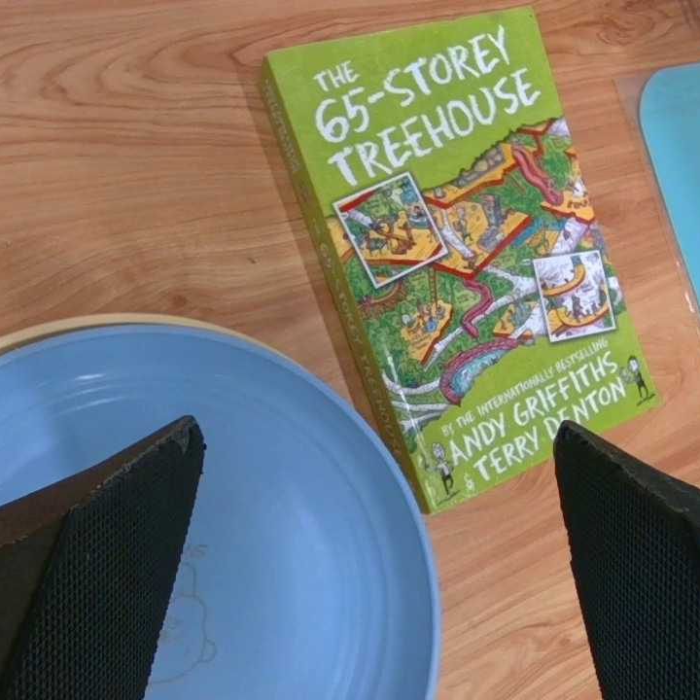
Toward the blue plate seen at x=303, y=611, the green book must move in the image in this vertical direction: down.
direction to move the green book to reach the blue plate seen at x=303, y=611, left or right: left
